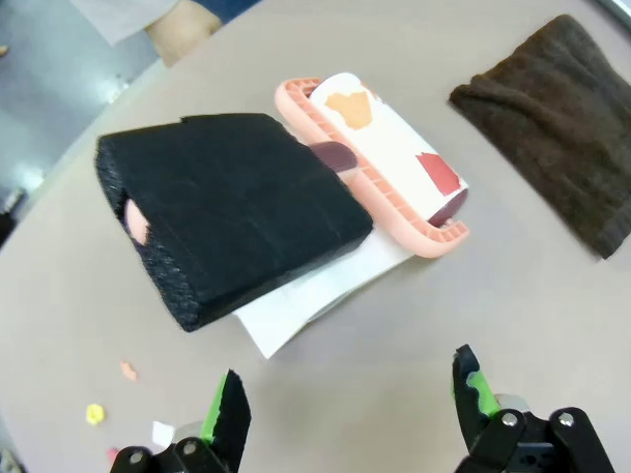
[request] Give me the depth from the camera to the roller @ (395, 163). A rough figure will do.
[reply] 0.19 metres.
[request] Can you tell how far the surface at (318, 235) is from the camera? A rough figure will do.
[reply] 0.13 metres.
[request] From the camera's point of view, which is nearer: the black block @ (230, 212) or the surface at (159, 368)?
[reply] The black block @ (230, 212).
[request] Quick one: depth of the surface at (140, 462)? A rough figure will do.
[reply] 0.08 metres.
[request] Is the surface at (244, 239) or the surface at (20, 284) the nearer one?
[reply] The surface at (244, 239).
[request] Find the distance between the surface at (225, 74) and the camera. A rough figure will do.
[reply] 0.29 metres.
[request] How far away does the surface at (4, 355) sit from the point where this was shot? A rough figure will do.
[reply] 0.28 metres.
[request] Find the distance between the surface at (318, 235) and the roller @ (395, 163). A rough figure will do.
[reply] 0.08 metres.
